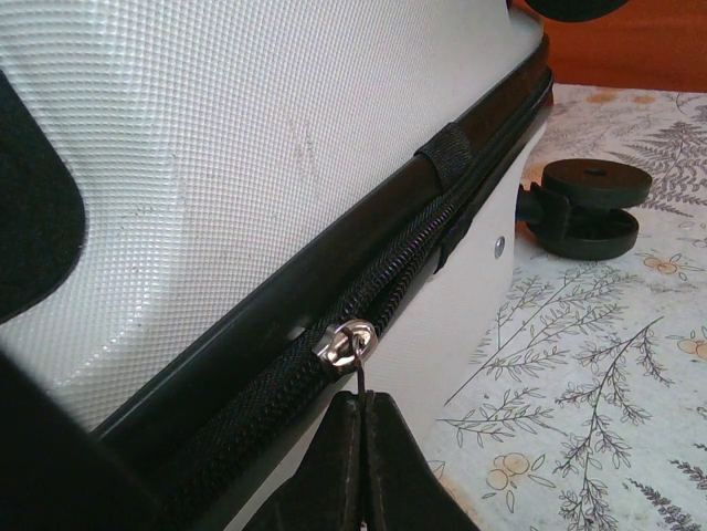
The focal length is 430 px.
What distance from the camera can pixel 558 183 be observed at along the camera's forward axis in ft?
0.793

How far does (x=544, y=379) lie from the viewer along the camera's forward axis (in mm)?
198

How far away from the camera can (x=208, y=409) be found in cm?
7.6

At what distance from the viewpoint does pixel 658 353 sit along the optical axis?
0.195 meters

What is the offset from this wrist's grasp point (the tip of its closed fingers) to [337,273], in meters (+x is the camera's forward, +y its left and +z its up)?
(-0.001, 0.005, 0.031)

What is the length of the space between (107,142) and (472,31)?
0.123 m

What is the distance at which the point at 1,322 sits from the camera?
58 mm

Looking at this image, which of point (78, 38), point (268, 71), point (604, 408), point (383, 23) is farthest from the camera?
point (604, 408)

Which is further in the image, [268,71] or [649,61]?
[649,61]

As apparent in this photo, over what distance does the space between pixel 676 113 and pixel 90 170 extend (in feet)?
1.567

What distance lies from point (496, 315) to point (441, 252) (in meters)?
0.128

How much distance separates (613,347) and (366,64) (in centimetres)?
18.1

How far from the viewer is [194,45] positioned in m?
0.069

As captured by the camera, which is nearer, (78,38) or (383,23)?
(78,38)

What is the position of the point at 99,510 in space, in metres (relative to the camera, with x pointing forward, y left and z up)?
(0.064, 0.038, -0.037)

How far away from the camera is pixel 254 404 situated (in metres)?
0.079

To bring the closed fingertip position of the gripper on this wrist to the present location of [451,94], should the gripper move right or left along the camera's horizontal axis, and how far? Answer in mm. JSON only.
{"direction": "right", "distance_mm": 29}

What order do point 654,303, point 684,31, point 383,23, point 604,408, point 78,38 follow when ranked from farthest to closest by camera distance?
point 684,31, point 654,303, point 604,408, point 383,23, point 78,38

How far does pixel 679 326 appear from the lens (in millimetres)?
204

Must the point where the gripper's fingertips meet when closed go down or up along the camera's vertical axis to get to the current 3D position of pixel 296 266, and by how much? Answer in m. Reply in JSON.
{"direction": "up", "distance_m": 0.033}

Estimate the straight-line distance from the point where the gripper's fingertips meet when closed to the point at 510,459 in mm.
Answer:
108

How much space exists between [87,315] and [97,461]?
2.2 cm

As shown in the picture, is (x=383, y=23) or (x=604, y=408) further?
(x=604, y=408)

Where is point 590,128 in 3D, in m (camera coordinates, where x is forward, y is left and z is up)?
(0.397, -0.219, 0.126)

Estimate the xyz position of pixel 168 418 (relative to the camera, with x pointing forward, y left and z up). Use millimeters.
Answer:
(71, 31, -25)

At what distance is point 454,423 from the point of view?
0.624ft

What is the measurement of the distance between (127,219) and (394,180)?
0.213 feet
